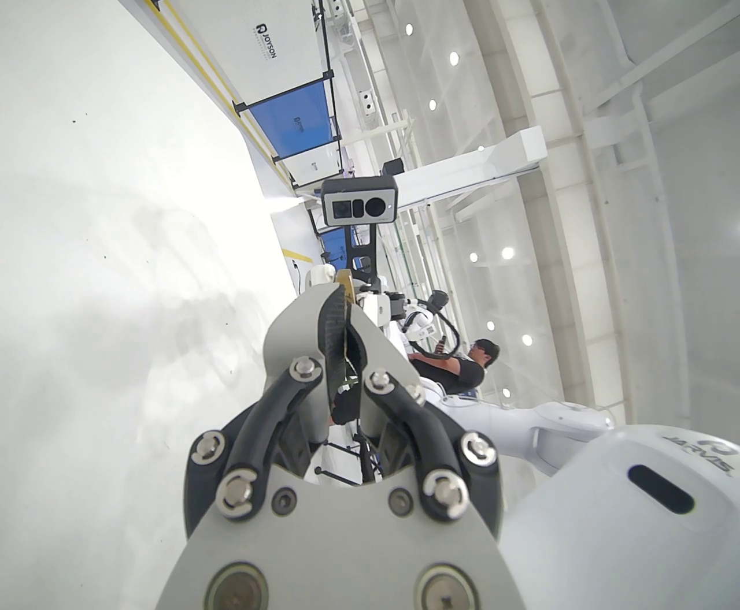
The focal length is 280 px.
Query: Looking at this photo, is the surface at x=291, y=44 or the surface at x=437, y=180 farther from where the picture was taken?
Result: The surface at x=437, y=180.
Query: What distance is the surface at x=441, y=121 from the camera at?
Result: Estimated at 4.75 m.
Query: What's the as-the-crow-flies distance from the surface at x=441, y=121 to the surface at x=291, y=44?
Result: That's roughly 3.40 m.
